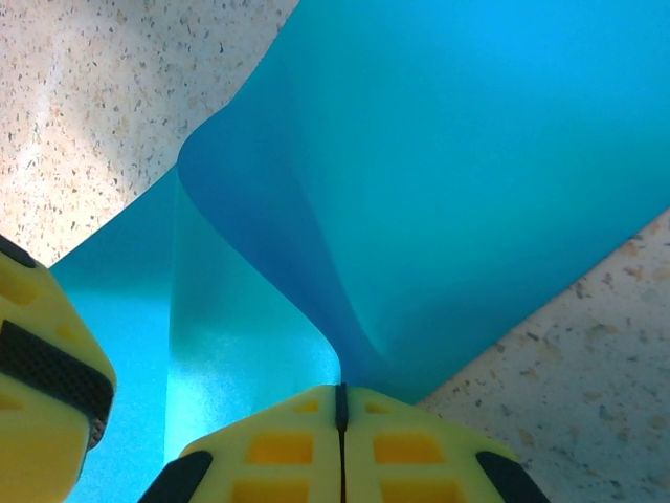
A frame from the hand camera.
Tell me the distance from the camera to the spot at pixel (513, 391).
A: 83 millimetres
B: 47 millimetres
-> A
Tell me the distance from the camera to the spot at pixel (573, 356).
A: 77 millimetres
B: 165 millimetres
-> A
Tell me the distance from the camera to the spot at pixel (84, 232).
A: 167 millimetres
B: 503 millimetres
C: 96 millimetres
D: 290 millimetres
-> A
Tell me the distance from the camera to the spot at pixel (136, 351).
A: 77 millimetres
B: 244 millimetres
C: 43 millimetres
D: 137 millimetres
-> D
